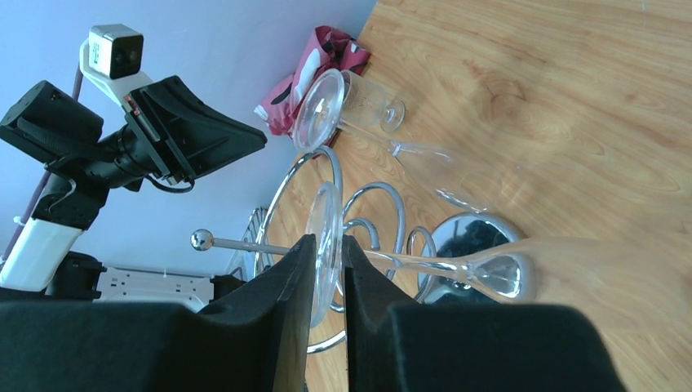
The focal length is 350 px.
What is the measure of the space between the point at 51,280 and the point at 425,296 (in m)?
0.53

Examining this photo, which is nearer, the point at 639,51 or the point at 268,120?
the point at 639,51

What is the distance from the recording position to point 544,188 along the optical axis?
0.36 meters

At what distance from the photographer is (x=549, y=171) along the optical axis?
356 millimetres

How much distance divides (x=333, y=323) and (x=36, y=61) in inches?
28.29

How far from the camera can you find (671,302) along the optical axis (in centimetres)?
25.9

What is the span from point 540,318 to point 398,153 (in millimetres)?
533

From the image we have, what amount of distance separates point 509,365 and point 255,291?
0.07m

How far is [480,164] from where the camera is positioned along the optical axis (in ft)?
1.40

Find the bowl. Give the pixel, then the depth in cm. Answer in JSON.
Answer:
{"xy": [523, 270], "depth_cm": 34.2}

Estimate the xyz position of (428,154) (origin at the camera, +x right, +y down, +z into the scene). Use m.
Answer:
(0.123, -0.056, 0.501)

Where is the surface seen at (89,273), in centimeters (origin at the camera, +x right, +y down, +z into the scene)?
(-42.1, 13.1, 57.7)

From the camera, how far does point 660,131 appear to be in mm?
288

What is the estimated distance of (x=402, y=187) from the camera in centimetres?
53.2

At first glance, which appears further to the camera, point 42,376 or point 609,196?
point 609,196

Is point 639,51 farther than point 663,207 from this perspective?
Yes

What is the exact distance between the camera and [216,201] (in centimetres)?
94.4

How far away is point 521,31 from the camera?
422 millimetres
